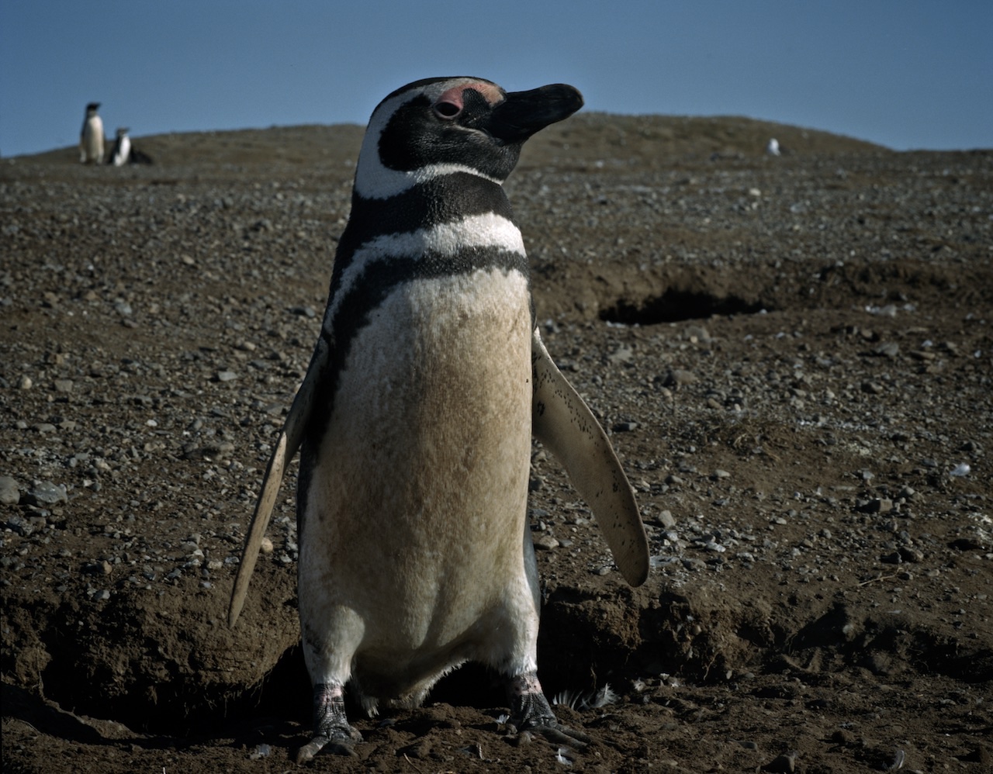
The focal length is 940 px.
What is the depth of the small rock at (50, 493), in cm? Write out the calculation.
Edge pixels: (27, 493), (67, 493)
True size: about 15.2 cm
Size in pixels = 67 - 27 = 40 px
Depth = focal length * true size / size in pixels = 940 * 15.2 / 40 = 357.2 cm
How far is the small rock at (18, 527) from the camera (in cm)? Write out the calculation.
Edge pixels: (7, 518), (32, 532)
True size: about 10.3 cm
Size in pixels = sqrt((32 - 7)^2 + (532 - 518)^2) = 29 px
Depth = focal length * true size / size in pixels = 940 * 10.3 / 29 = 333.9 cm
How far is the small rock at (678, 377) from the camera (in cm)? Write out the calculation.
Edge pixels: (664, 379), (698, 379)
True size: about 18.8 cm
Size in pixels = 698 - 664 = 34 px
Depth = focal length * true size / size in pixels = 940 * 18.8 / 34 = 519.8 cm
